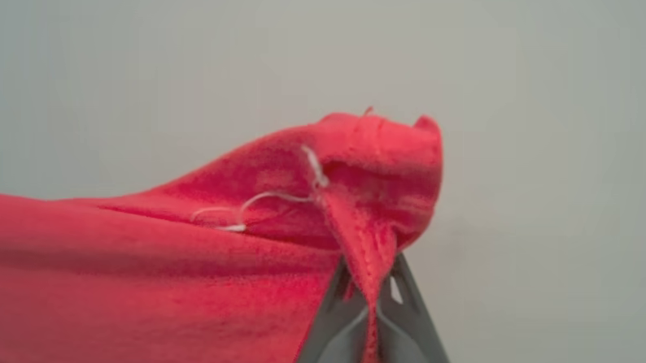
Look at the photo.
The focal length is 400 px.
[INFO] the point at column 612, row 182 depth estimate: 12.9 in
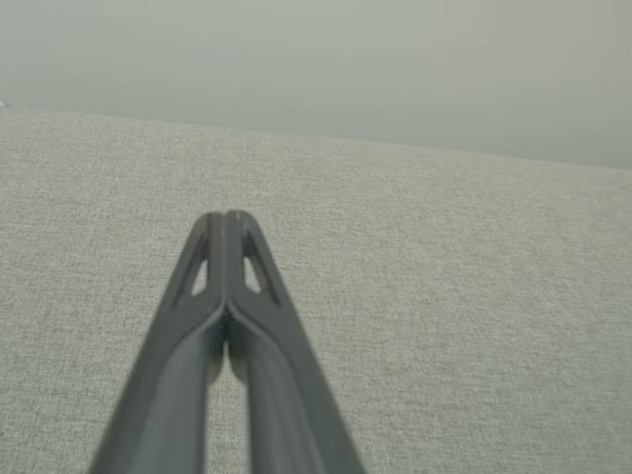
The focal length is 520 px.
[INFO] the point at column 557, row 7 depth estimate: 25.5 in
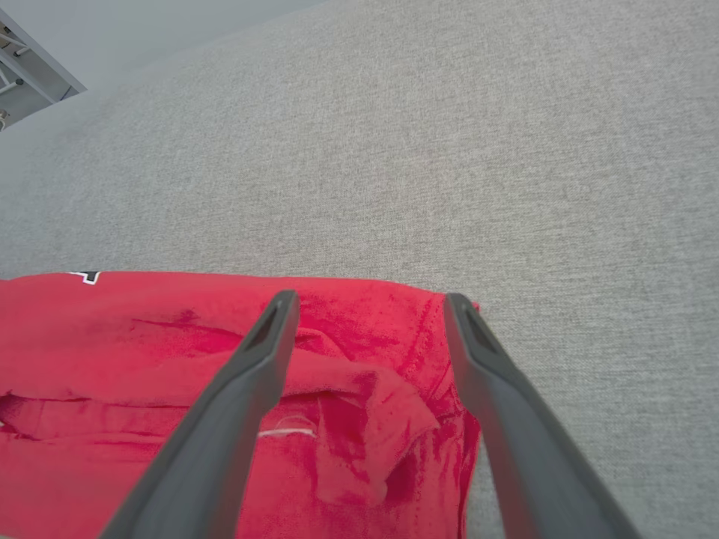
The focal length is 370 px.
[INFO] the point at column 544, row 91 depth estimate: 7.9 in
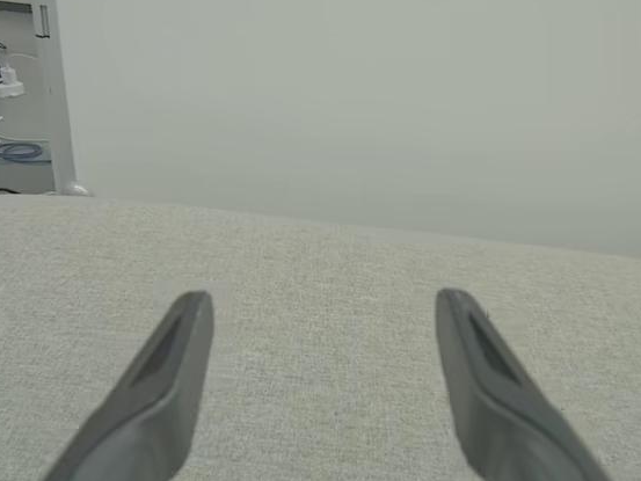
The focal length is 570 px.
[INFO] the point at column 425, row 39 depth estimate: 24.1 in
